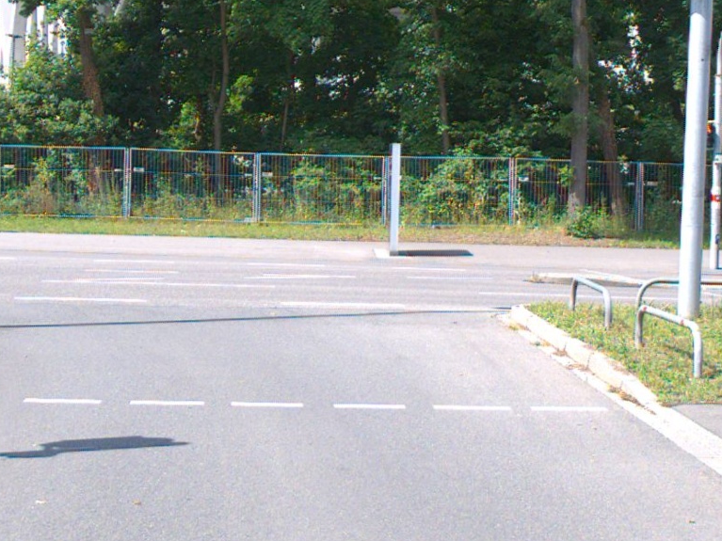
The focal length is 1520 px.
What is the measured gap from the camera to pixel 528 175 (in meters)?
42.3

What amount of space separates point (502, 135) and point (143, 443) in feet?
115

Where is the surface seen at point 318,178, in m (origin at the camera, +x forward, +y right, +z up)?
(42.98, -1.21, 2.50)

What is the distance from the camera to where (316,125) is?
45523 mm

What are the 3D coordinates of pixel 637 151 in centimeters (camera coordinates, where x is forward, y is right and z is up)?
(4452, 812, 335)

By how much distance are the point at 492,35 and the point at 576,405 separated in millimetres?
33211

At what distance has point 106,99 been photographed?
43.6 m

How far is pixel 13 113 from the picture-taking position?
42915 mm

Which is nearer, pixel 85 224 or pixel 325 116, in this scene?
pixel 85 224

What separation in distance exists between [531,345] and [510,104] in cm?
2962

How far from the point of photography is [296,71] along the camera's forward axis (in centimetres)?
4553

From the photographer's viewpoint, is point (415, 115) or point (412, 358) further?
point (415, 115)

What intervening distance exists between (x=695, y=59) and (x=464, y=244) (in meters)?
9.63

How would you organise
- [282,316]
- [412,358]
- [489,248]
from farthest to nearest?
[489,248] → [282,316] → [412,358]

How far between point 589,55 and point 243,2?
32.4 feet

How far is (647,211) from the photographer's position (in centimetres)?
4190

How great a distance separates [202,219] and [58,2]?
6824 mm

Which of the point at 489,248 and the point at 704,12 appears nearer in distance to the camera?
the point at 489,248

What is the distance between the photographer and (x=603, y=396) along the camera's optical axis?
10.9 m

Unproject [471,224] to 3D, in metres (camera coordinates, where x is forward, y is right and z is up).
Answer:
(41.51, 3.02, 1.21)

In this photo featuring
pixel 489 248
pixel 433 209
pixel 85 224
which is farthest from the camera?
pixel 433 209

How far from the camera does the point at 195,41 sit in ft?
147

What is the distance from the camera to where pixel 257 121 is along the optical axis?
165 ft
